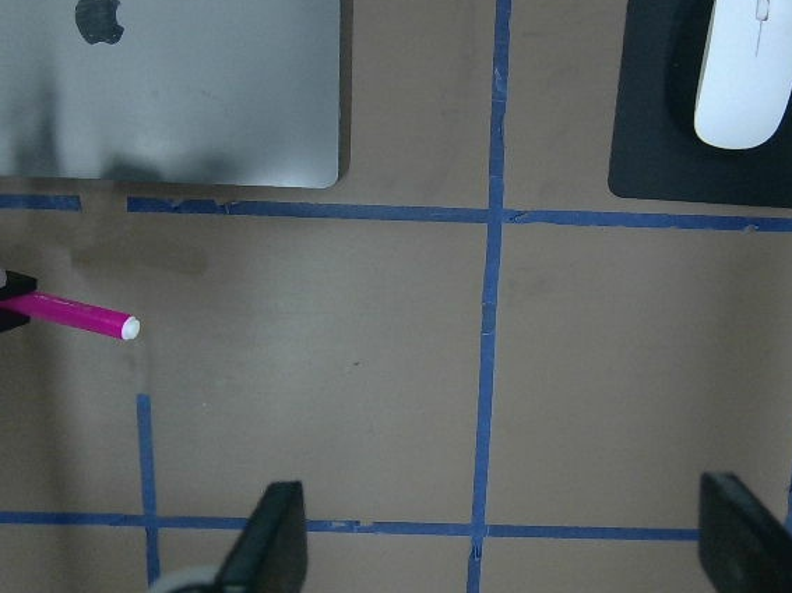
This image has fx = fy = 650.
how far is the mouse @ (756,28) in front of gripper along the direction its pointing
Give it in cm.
25.5 centimeters

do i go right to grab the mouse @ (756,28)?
yes

